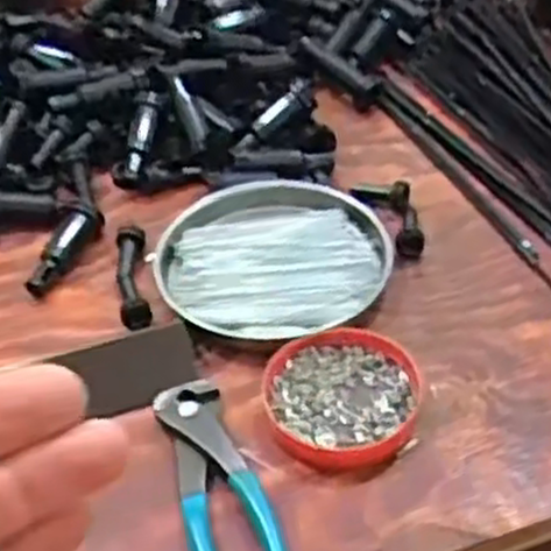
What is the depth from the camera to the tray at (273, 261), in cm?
55.5
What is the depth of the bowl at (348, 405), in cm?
48.0
